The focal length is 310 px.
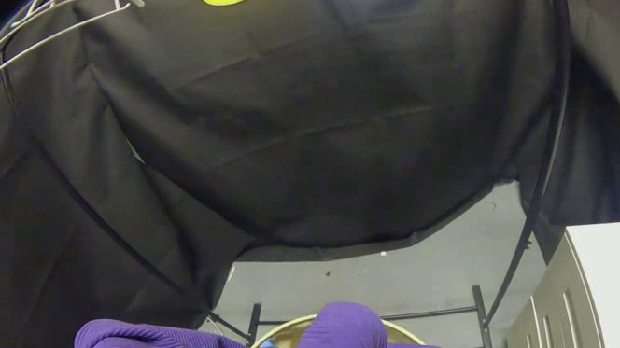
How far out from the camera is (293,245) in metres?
1.27

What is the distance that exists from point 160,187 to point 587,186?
162.2 cm

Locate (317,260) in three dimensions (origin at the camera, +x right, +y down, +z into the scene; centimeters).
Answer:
(2.8, 39.7, 116.4)

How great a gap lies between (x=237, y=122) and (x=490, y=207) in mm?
1093

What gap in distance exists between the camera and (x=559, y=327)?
284 millimetres

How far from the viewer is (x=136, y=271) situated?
921 mm

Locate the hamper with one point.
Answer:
[283, 335]

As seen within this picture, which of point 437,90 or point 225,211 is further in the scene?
point 225,211

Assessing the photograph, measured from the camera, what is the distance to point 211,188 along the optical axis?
3.792ft

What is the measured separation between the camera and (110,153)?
950 mm

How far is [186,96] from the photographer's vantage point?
988mm

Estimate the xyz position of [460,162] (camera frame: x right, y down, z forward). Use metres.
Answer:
(0.557, -0.070, 1.024)

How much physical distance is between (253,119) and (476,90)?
2.515 ft

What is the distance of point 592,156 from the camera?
27.51 inches

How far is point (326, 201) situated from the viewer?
113.2 cm

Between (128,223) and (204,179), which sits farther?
(204,179)

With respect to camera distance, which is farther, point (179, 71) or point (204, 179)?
point (204, 179)

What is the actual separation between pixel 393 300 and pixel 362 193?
1.508ft
